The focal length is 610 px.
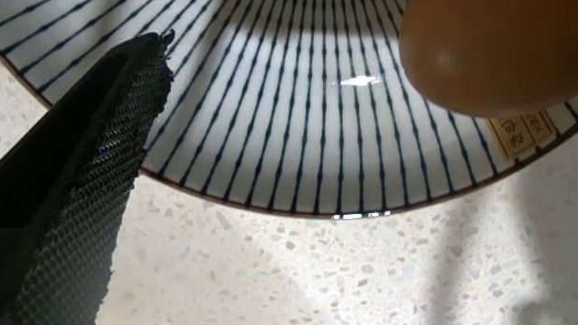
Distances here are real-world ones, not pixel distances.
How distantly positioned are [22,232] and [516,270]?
17.2 cm

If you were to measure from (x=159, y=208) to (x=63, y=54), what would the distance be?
7.1 cm

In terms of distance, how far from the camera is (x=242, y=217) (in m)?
0.210

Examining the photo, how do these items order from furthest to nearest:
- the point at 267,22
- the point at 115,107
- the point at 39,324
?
1. the point at 267,22
2. the point at 115,107
3. the point at 39,324

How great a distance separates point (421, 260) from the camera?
0.210m

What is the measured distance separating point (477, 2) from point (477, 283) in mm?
122

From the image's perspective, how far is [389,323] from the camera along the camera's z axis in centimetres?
22.8

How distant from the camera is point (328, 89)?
167mm

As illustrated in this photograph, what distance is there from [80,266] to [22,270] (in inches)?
0.66

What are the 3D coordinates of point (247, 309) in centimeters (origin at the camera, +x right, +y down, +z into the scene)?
(-1.4, 5.4, 23.3)

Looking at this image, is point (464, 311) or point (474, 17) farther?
point (464, 311)

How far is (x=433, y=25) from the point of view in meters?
0.128

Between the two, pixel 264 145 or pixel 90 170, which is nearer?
pixel 90 170

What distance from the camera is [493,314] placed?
220mm

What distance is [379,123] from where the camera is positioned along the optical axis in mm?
165

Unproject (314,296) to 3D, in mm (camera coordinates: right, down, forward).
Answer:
(10, 48, 225)

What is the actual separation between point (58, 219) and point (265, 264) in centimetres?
14.1

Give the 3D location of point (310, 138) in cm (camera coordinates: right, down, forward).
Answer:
(0.6, -0.7, 16.8)

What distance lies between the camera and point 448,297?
0.218 meters

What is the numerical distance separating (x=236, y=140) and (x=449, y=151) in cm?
5.8

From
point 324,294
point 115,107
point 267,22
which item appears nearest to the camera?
point 115,107

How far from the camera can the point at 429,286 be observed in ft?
0.709

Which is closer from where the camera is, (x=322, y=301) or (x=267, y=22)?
(x=267, y=22)
